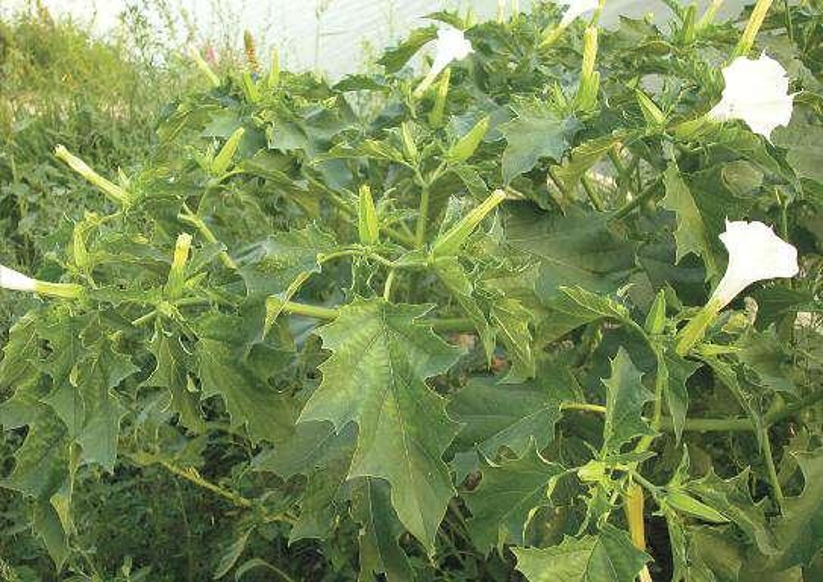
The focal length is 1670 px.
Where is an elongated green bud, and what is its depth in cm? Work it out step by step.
Position in the image: (588, 71)
Edges: (587, 109), (591, 26)
Apparent size = √((591 − 587)² + (109 − 26)²) = 83 px
Physical size ≈ 5.2 cm
Distance = focal length × physical size / apparent size = 1670 × 5.2 / 83 = 104.6 cm
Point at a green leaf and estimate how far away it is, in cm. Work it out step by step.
Position in the image: (391, 406)
Edges: (361, 300), (431, 549)
Apparent size = √((431 − 361)² + (549 − 300)²) = 259 px
Physical size ≈ 13.6 cm
Distance = focal length × physical size / apparent size = 1670 × 13.6 / 259 = 87.7 cm
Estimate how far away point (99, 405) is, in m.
0.96
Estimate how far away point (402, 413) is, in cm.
88.1
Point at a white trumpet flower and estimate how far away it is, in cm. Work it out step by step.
Position in the image: (741, 272)
Edges: (676, 350), (775, 234)
Apparent size = √((775 − 676)² + (350 − 234)²) = 153 px
Physical size ≈ 8.6 cm
Distance = focal length × physical size / apparent size = 1670 × 8.6 / 153 = 93.9 cm
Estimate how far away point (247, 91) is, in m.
1.13
